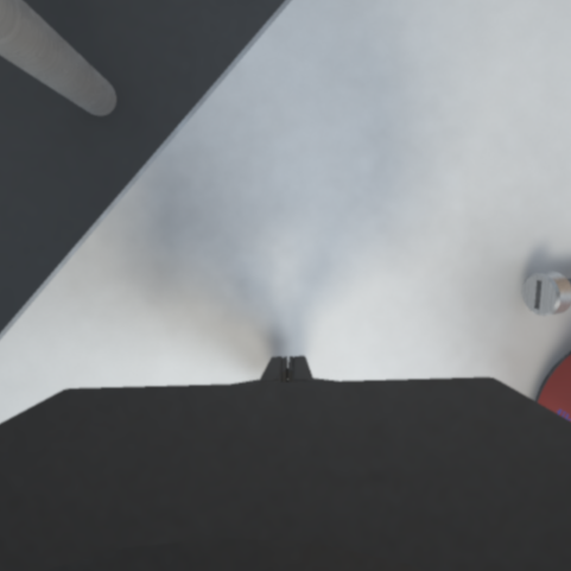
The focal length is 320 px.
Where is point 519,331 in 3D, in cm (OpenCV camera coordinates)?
(11.3, 2.3, 14.9)

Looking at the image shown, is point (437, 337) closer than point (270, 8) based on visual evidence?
Yes

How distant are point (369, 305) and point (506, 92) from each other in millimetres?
99

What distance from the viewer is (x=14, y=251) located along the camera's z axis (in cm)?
90.3

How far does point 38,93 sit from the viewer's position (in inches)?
32.85

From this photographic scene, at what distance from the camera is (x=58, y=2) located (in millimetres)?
802

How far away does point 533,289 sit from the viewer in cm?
13.7

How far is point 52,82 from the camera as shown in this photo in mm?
646

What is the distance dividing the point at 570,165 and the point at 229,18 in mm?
981

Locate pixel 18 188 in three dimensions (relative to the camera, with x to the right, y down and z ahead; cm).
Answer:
(-68.8, -24.8, 87.2)

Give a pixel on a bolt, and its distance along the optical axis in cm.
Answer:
(559, 292), 12.6 cm

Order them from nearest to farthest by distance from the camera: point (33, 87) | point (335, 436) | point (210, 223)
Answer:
point (335, 436) → point (210, 223) → point (33, 87)

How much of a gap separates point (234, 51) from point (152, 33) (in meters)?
0.20

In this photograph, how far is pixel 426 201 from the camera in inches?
5.12

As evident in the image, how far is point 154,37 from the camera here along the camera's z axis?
2.745ft

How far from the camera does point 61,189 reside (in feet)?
2.90

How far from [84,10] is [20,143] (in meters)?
0.35

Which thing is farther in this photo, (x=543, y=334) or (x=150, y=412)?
(x=543, y=334)
